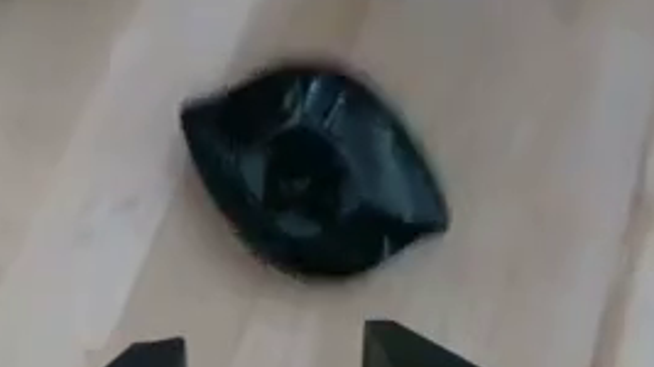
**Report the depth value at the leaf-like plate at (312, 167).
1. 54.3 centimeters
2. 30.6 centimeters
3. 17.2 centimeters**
2

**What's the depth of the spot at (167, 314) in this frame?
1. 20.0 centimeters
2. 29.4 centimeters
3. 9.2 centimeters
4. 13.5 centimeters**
2

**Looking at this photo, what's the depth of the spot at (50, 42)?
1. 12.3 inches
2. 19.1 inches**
1

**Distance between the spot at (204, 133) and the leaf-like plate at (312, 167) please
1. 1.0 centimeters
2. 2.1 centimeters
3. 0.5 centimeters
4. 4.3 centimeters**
4

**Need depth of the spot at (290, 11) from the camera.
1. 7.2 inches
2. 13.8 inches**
2

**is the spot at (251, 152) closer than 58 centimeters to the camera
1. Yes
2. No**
1

